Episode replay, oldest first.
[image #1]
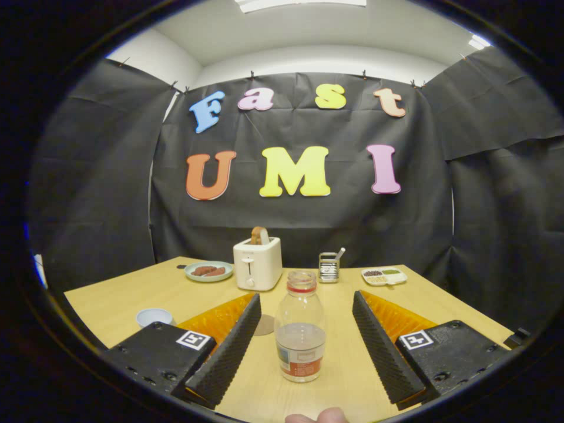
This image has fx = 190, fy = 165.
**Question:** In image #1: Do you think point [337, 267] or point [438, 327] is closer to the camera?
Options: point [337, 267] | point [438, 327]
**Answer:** point [438, 327]

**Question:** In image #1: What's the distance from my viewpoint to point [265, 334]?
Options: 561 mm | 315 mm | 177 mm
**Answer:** 315 mm

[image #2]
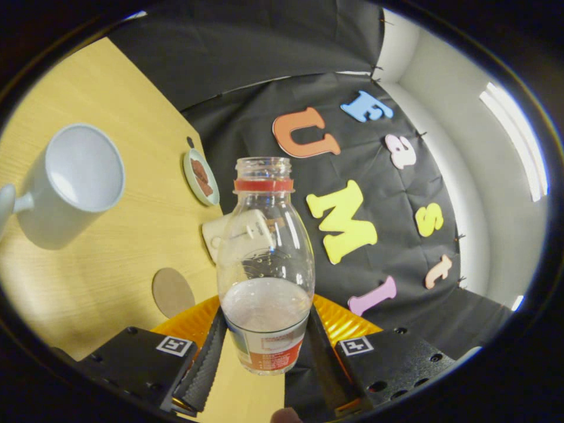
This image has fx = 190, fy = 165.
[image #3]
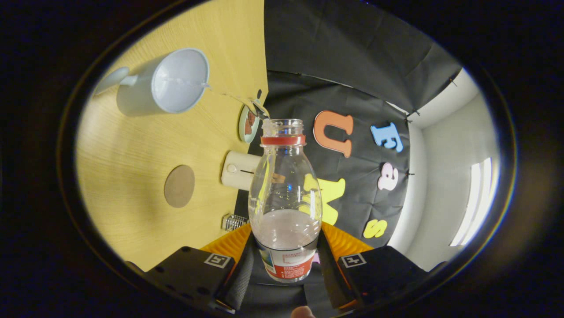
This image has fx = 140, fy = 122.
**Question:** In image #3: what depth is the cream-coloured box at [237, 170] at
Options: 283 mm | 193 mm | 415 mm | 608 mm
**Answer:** 415 mm

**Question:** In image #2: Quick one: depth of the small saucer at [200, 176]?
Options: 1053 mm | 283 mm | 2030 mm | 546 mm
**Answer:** 546 mm

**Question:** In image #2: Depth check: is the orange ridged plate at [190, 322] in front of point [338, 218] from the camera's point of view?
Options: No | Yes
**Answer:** Yes

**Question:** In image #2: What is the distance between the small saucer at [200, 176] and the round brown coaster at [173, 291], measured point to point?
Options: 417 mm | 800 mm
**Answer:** 417 mm

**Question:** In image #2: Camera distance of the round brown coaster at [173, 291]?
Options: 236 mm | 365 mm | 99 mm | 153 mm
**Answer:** 236 mm

